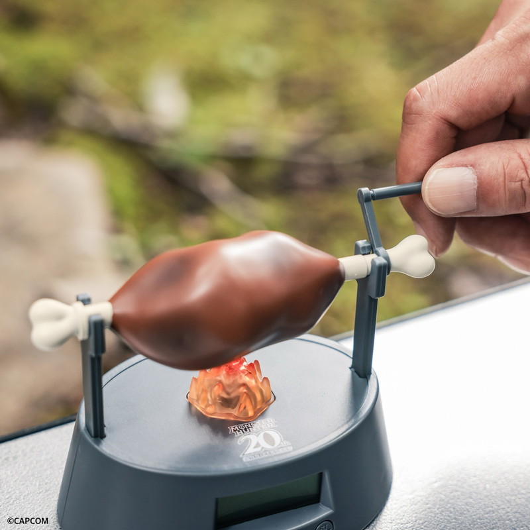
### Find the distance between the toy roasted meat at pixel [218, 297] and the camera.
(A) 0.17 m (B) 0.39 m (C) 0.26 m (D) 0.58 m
C

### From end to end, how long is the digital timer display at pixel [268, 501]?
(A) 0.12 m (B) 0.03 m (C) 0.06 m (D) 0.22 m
B

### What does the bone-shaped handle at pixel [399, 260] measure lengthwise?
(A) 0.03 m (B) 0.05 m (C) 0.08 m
A

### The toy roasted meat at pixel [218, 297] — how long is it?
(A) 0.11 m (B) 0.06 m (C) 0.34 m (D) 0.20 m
A

